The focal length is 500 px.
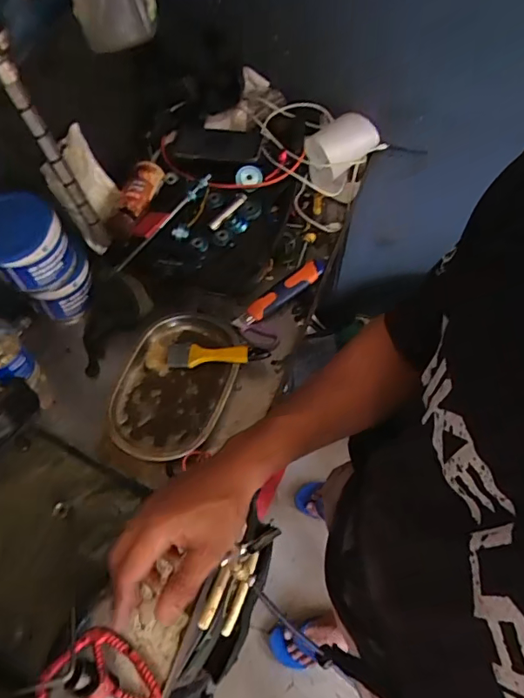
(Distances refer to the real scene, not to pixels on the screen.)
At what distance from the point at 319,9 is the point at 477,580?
0.880 m

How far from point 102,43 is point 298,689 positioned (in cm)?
137.2

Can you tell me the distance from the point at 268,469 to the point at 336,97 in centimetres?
89.5

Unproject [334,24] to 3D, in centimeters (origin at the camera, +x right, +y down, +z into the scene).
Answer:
(12.8, -56.9, 87.8)

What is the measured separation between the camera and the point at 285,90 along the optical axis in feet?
2.937

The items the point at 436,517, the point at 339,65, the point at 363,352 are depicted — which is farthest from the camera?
the point at 339,65

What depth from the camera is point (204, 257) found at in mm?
753

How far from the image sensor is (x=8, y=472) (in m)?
0.639

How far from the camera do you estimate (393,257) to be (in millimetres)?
1174

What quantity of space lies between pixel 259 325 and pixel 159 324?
0.149m

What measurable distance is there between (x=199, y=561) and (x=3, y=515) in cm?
34.1

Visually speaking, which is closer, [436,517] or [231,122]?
[436,517]

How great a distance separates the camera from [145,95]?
0.834 meters

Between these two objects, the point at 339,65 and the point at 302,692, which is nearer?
the point at 339,65

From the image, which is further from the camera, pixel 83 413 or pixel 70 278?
pixel 83 413

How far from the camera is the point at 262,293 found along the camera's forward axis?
0.787 metres

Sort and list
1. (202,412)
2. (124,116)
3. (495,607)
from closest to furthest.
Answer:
(495,607) < (202,412) < (124,116)

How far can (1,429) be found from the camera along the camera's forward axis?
66.5 cm

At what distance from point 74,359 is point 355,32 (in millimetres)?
784

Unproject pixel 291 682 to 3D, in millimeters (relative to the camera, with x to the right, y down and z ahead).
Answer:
(71, 818, 1227)

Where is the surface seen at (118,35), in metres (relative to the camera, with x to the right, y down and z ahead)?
(-0.111, -0.242, 0.387)

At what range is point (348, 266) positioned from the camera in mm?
1169

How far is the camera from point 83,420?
0.798 metres
